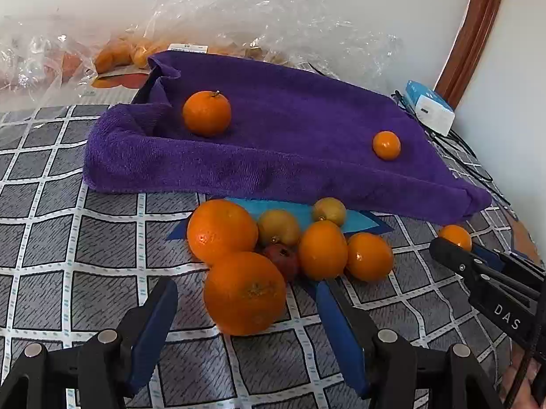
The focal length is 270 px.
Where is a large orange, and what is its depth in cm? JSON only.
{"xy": [245, 293], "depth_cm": 11.3}
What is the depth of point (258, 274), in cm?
11.9
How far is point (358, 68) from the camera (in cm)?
40.6
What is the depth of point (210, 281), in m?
0.118
